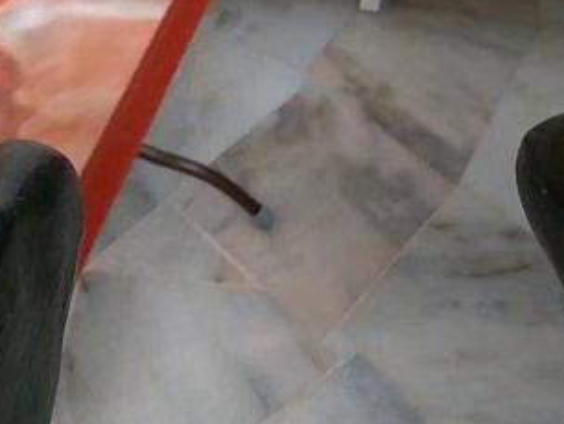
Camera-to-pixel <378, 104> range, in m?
The camera is 1.32 meters from pixel <378, 104>.
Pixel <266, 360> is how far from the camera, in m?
About 0.96 meters.
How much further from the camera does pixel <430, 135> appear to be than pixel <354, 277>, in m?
It's 0.21 meters farther away.
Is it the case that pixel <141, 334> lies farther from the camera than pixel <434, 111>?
no
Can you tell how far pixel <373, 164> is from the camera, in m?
I'd say 1.22 meters.
